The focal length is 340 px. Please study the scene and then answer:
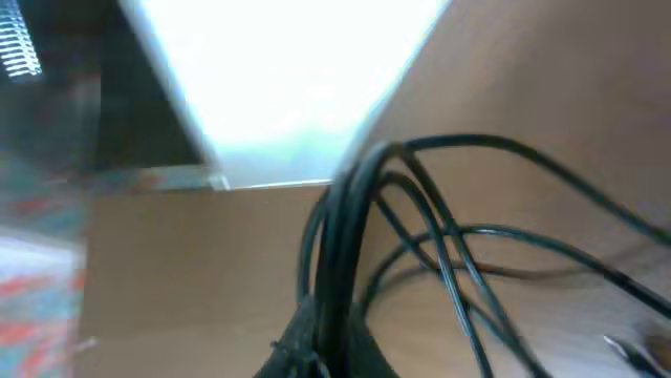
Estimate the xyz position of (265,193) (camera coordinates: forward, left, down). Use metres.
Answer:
(1.091, 0.213, 0.017)

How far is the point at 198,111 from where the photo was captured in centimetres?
66.0

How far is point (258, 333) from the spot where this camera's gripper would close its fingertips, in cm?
96.3

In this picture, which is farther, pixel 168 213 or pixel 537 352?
pixel 168 213

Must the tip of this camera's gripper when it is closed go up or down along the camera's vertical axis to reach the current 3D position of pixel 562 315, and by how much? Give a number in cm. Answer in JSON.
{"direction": "down", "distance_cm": 7.6}

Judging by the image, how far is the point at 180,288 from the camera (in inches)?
37.63

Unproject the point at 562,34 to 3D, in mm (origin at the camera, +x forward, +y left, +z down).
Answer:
(285, -194, -130)

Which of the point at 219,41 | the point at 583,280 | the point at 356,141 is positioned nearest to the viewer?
the point at 583,280

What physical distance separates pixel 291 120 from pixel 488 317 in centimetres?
52.0

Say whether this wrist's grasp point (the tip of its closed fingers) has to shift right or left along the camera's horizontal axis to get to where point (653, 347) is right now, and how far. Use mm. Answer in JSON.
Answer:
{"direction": "right", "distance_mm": 213}

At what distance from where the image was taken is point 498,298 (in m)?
0.374

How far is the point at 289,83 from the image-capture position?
1.968ft

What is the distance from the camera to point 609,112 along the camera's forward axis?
248 mm

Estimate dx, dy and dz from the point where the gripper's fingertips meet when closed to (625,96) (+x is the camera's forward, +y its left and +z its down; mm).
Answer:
(143, -206, -100)

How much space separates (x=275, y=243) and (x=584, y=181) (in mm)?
880

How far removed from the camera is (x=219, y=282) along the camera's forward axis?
0.980 meters

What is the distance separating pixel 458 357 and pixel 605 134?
340mm

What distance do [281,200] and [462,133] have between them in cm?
74.7

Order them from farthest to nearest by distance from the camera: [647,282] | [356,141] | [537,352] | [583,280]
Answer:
1. [356,141]
2. [537,352]
3. [583,280]
4. [647,282]

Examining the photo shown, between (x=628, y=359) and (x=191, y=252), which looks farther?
(x=191, y=252)

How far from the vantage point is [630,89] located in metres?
0.233

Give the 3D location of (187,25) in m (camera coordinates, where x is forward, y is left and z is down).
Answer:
(0.448, 0.193, -0.215)

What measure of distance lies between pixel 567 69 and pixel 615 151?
8.1 cm

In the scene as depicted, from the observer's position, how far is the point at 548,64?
11.77 inches

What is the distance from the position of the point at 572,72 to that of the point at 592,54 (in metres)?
0.019

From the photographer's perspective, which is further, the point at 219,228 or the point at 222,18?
the point at 219,228

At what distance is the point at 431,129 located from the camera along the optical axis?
513mm
